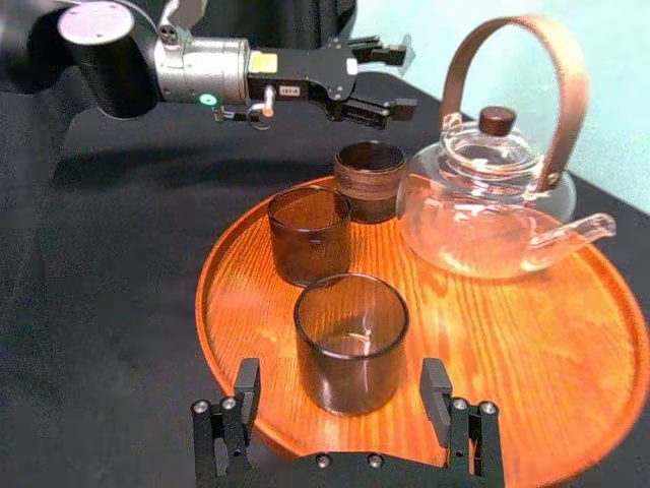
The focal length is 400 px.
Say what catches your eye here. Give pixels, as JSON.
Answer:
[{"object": "glass", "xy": [350, 336]}]

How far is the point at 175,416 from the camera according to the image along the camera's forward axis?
249mm

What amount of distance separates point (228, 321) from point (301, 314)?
0.294 ft

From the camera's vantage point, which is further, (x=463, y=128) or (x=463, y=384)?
(x=463, y=128)

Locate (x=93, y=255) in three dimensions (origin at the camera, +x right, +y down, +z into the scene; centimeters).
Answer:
(-22.5, 0.5, 38.2)

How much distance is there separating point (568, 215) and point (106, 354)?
35.4 cm

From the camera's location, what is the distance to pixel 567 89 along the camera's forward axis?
24.2cm

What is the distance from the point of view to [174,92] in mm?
360

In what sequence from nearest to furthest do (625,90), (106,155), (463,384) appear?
(463,384)
(625,90)
(106,155)

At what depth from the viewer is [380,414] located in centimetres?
24.3

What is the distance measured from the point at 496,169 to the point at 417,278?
10.5cm

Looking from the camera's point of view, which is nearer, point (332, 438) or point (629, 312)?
point (332, 438)

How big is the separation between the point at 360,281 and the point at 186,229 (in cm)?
22.7

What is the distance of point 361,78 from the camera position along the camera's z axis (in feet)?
2.64

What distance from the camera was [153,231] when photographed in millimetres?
410

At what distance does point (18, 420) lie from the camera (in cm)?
25.2

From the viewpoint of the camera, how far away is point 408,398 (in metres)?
0.25

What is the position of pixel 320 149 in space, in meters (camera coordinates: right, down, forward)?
(-0.009, -0.136, 0.541)
